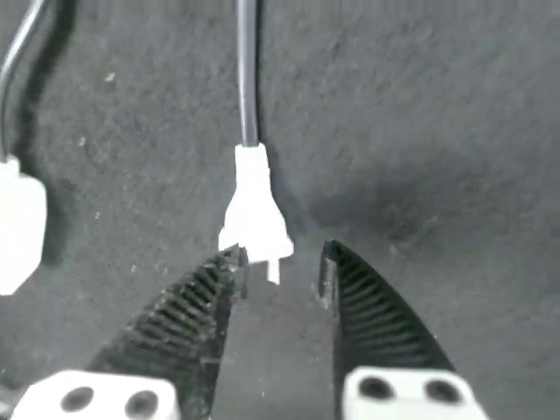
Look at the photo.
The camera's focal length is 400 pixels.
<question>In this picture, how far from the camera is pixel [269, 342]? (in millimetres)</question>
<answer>around 185 millimetres</answer>
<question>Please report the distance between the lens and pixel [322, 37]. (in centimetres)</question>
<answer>around 10.7 centimetres</answer>
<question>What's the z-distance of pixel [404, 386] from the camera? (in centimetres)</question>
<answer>around 7.6 centimetres</answer>
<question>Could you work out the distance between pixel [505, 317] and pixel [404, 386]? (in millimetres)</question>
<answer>around 106 millimetres</answer>
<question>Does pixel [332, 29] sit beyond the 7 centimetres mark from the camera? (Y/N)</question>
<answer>Y</answer>
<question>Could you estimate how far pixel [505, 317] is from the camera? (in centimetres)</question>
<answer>around 15.8 centimetres</answer>
